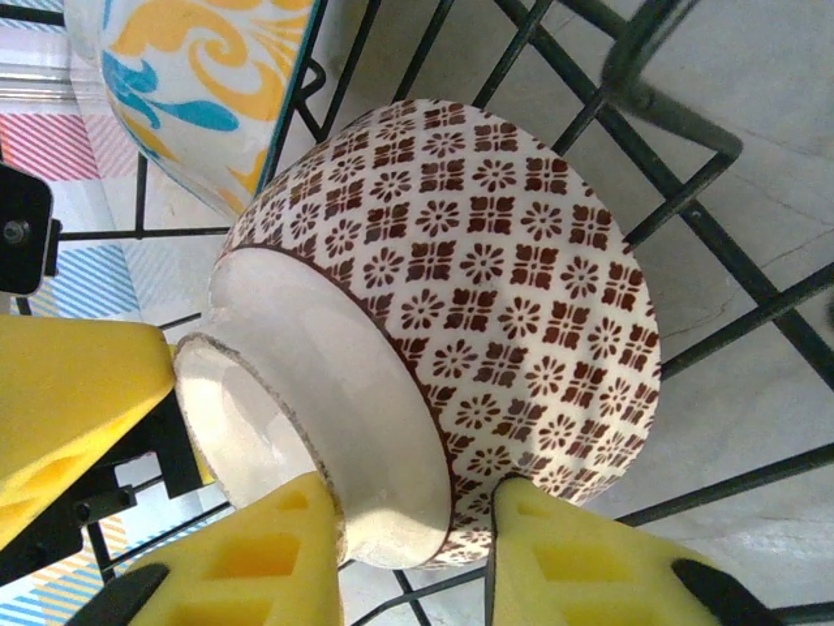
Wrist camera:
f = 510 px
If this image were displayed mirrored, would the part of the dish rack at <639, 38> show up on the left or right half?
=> left
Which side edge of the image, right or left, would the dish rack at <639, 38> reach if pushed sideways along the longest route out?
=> left
